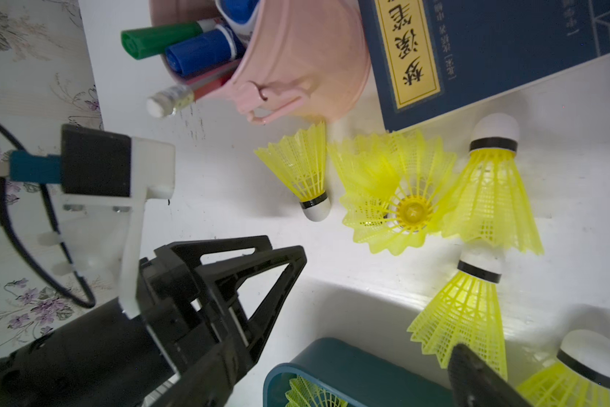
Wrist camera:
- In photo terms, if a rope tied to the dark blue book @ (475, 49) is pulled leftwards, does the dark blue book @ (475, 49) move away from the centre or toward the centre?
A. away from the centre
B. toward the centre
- B
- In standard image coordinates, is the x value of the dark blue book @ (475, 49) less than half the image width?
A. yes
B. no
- B
